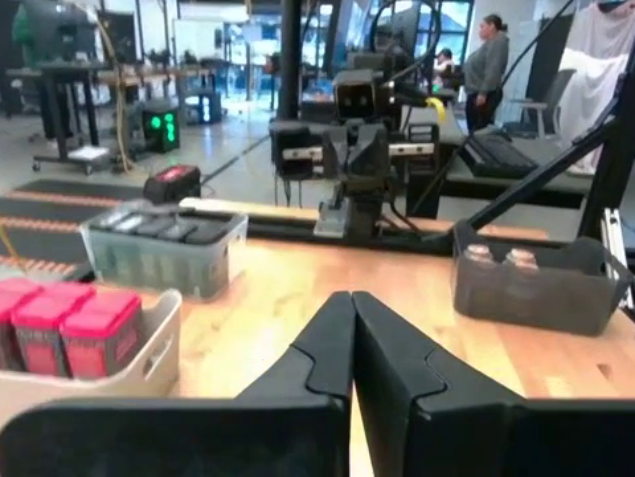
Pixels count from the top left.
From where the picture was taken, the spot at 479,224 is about 681 millimeters away.
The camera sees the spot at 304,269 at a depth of 641 millimeters.
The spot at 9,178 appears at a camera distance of 3644 millimeters.
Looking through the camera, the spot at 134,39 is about 4300 millimeters away.
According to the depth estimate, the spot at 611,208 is 647 millimeters from the camera.
